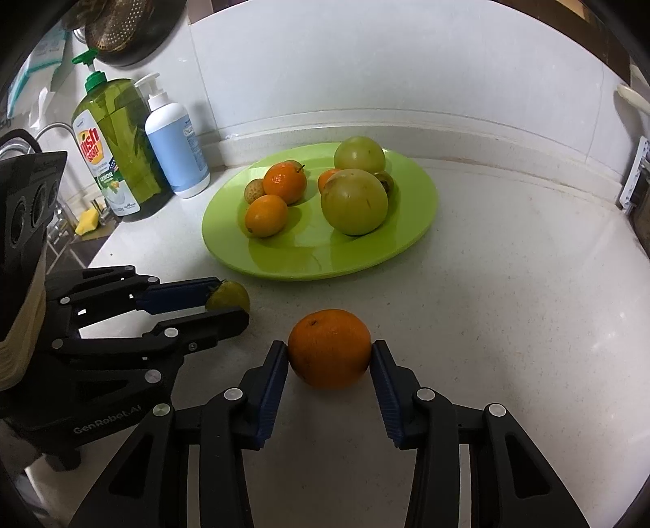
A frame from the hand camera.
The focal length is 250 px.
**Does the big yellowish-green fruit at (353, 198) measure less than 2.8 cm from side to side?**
No.

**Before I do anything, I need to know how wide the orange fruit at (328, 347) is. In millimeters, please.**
Roughly 39 mm.

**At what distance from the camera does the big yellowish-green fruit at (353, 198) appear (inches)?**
I'd estimate 6.3 in.

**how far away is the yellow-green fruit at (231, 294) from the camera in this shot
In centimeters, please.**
Roughly 13.9 cm.

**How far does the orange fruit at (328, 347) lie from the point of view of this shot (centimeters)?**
Somewhere near 10.5 cm.

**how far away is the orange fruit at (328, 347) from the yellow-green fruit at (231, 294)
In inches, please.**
roughly 2.7 in

